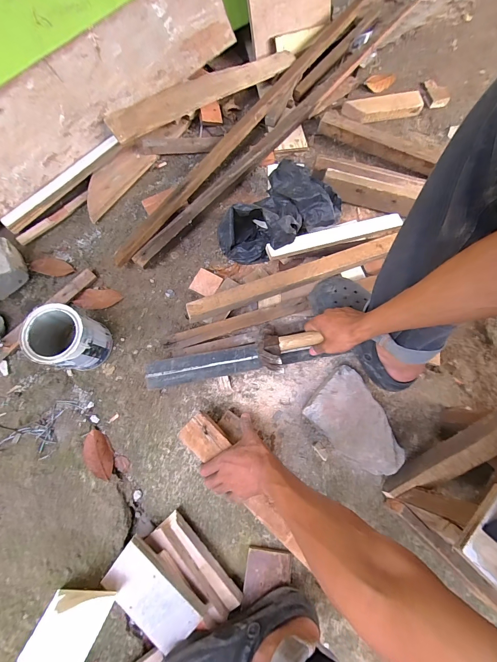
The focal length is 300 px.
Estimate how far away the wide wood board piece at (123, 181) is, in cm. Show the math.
Opposite edges: (154, 154), (89, 220)
Real size ~ 22.9 cm
Size in pixels = sqrt((154 - 89)**2 + (220 - 154)**2) = 93 px
Depth = focal length * real size / size in pixels = 300 * 22.9 / 93 = 73.9 cm
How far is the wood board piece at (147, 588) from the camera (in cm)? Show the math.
Opposite edges: (116, 559), (189, 635)
Real size ~ 17.9 cm
Size in pixels = sqrt((189 - 116)**2 + (635 - 559)**2) = 105 px
Depth = focal length * real size / size in pixels = 300 * 17.9 / 105 = 51.1 cm
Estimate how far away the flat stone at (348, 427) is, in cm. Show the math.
Opposite edges: (321, 384), (400, 468)
Real size ~ 23.3 cm
Size in pixels = sqrt((400 - 321)**2 + (468 - 384)**2) = 115 px
Depth = focal length * real size / size in pixels = 300 * 23.3 / 115 = 60.8 cm
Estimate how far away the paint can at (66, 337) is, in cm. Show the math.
Opposite edges: (19, 338), (112, 338)
Real size ~ 18.5 cm
Size in pixels = 112 - 19 = 93 px
Depth = focal length * real size / size in pixels = 300 * 18.5 / 93 = 59.7 cm
